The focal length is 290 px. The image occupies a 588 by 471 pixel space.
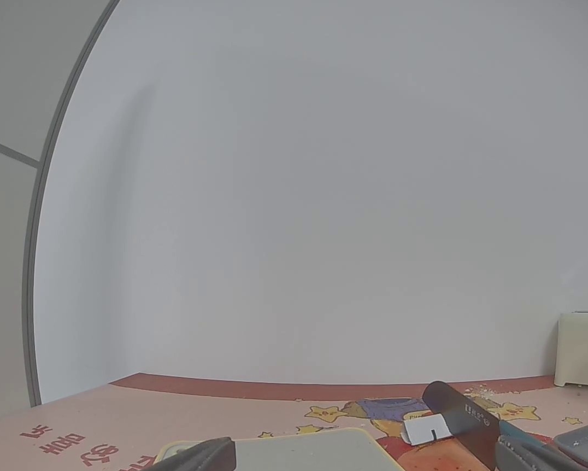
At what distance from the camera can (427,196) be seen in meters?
0.605

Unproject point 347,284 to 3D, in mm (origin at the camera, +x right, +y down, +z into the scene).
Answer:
(112, 102, 591)

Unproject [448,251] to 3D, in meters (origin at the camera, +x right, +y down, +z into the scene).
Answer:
(0.333, 0.025, 0.565)

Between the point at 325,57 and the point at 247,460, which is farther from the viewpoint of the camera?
the point at 325,57

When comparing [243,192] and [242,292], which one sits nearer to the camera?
[242,292]

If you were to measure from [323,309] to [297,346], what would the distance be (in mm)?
96

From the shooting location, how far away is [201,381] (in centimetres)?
58.3

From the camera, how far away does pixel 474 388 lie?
1.427 feet

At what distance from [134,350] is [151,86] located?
0.763m

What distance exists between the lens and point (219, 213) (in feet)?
2.264

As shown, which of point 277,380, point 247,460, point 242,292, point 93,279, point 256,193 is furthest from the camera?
point 93,279

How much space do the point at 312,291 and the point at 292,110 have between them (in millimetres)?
451

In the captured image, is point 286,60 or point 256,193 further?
point 286,60

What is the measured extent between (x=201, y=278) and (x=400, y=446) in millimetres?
544

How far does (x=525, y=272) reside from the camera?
516mm

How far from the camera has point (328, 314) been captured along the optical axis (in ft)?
1.914

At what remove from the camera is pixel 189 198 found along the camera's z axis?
0.717 metres

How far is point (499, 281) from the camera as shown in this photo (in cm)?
52.5

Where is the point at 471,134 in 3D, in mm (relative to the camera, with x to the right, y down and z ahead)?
(420, -271, 622)

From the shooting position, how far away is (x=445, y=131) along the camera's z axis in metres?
0.636

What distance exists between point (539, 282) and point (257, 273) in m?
0.656

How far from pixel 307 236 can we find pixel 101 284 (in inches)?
22.47

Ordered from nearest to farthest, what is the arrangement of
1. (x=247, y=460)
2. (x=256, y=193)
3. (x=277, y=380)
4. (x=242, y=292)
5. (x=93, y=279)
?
(x=247, y=460), (x=277, y=380), (x=242, y=292), (x=256, y=193), (x=93, y=279)
